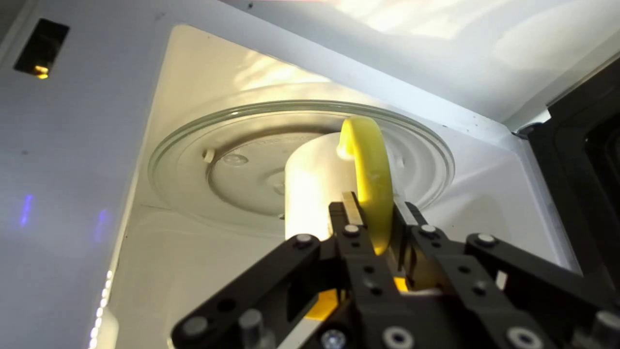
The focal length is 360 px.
What is the true 3D distance from pixel (443, 289) to pixel (311, 117) in inches? A rough figure will do.
Answer:
6
What is the true 3D distance from pixel (356, 39) to the white cylindrical mug located at (312, 189) in inches? A rough figure will do.
Answer:
4
What is the true 3D distance from pixel (27, 118) to pixel (562, 191) in inches? A rough figure will do.
Answer:
12
What is the true 3D distance from pixel (258, 13) to pixel (561, 116) in inches? A rough figure will do.
Answer:
9
Estimate the distance from the camera to the white cylindrical mug located at (312, 189). Give it in inches. A rough figure will do.
Answer:
8
What distance is pixel (561, 116) from the camera at in inches? A rough figure will do.
Answer:
11
Could you check which is nearer to the camera, pixel (27, 118) or pixel (562, 191)?
Answer:
pixel (27, 118)
Compare pixel (258, 13) with pixel (443, 289): which one is closer to the camera?
Answer:
pixel (443, 289)
